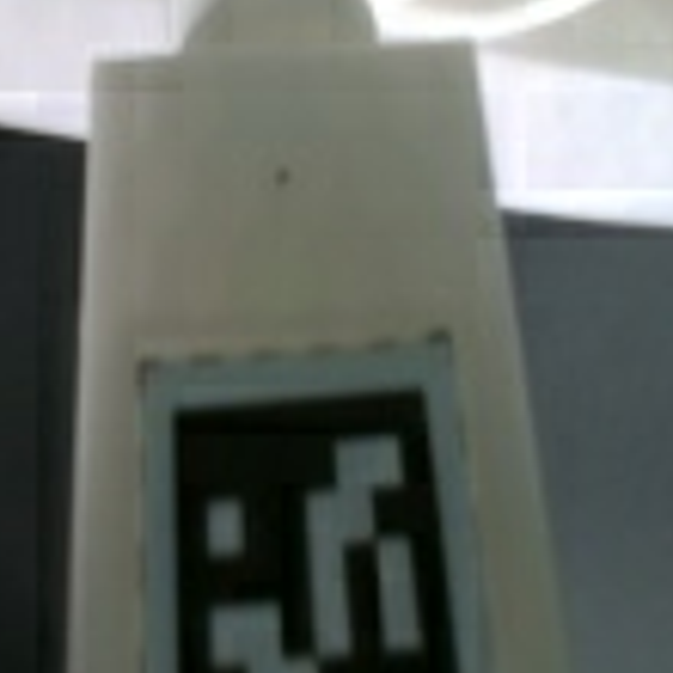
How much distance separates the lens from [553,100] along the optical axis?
17.1 cm

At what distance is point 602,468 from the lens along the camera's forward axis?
27.6 centimetres

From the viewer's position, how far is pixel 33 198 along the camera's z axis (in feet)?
0.688

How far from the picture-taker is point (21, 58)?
0.154 meters

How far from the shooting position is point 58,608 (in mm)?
284

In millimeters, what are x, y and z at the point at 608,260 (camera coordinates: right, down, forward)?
(64, -10, 237)

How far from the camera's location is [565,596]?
305 millimetres

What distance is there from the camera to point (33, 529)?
0.265 meters

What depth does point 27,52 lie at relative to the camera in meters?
0.153

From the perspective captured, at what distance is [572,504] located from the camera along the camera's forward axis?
0.282 m

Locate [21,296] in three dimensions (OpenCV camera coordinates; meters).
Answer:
(-0.074, -0.005, 0.223)

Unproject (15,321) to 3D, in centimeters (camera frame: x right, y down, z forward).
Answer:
(-7.7, -0.2, 22.7)
